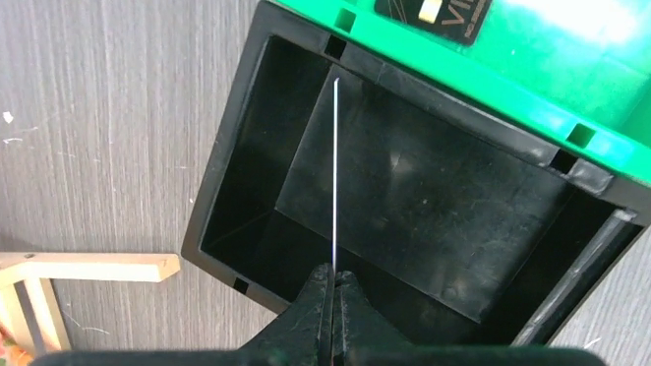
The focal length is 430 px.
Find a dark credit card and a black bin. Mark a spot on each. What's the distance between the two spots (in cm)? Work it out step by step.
Dark credit card: pixel (445, 12), depth ≈ 20.3 cm
Black bin: pixel (489, 224), depth ≈ 23.2 cm
Gap across the image ≈ 10.6 cm
Depth gap = 23.2 - 20.3 = 2.9 cm
Distance = sqrt(gap across the image^2 + depth gap^2) = sqrt(10.6^2 + 2.9^2) = 11.0 cm
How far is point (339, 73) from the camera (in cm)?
23.3
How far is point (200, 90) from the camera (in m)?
0.26
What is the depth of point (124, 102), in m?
0.28
